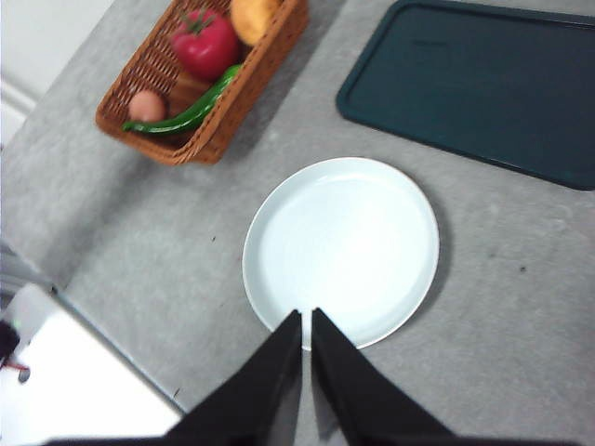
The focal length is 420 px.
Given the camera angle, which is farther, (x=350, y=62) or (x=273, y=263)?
(x=350, y=62)

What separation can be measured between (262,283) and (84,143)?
0.409m

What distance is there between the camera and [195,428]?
68 millimetres

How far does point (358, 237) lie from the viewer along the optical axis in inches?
15.56

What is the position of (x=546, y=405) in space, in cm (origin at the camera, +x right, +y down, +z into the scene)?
(17.0, 12.9, 29.5)

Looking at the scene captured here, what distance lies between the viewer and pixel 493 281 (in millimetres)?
340

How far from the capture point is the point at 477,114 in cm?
39.6

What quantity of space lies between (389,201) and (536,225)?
12.3 cm

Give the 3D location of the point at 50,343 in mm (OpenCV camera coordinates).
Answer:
(-301, 144, 499)

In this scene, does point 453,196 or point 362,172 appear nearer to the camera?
point 453,196

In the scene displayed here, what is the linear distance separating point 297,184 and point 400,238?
12.4cm

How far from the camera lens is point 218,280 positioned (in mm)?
445

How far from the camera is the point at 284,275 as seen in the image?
41.0 centimetres

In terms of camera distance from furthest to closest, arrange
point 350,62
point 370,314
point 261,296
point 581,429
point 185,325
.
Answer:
point 350,62, point 185,325, point 261,296, point 370,314, point 581,429

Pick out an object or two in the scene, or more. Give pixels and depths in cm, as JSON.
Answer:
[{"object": "small pinkish egg", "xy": [145, 106], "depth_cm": 53.1}, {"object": "long green pepper", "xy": [187, 113], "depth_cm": 47.3}]

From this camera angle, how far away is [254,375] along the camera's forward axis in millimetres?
84

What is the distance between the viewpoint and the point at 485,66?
0.413m

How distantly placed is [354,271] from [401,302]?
0.051 meters
